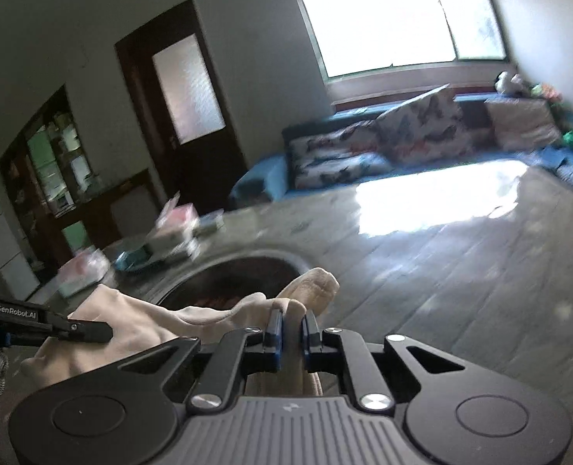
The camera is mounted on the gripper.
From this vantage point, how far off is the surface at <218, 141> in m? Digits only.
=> 2.46
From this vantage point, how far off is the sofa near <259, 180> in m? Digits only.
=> 1.50
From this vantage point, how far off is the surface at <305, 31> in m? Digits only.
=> 1.79
